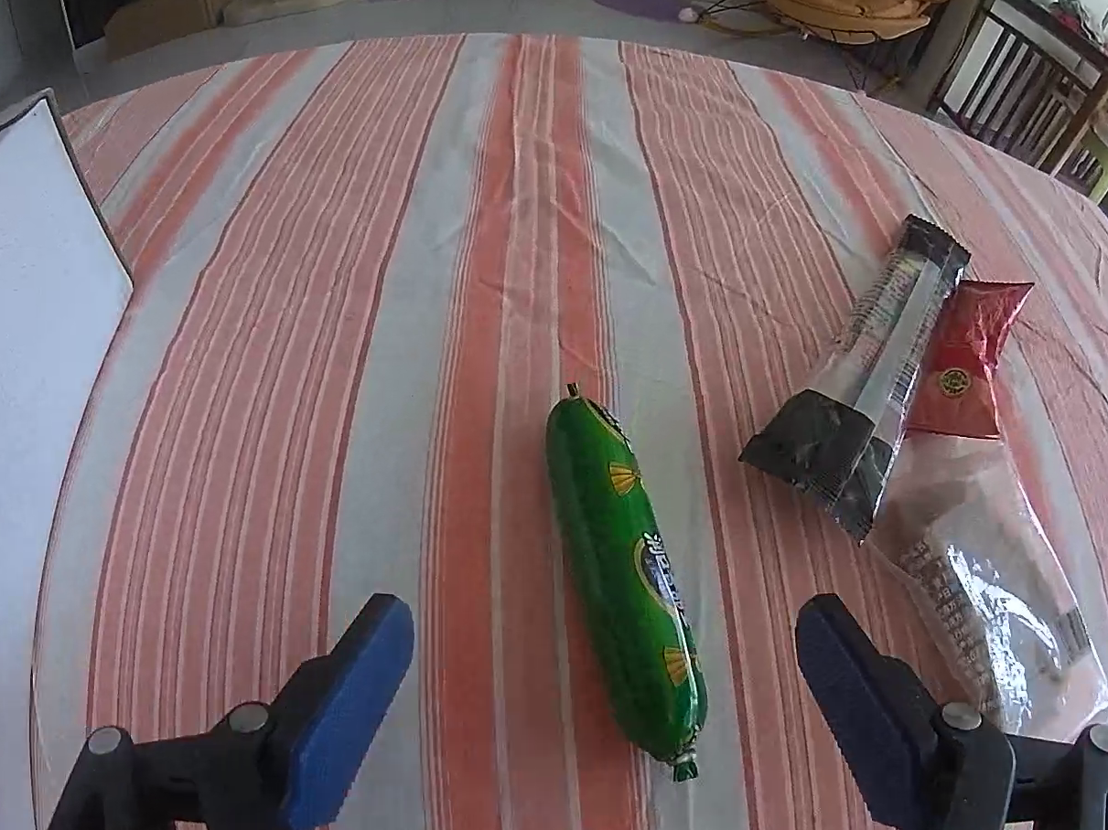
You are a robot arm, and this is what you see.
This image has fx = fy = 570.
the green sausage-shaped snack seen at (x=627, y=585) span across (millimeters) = 22
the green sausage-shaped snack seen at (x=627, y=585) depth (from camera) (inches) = 5.0
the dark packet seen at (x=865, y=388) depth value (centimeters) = 16.7
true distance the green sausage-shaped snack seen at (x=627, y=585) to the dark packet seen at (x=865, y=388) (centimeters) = 10.2
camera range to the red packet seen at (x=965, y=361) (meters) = 0.177
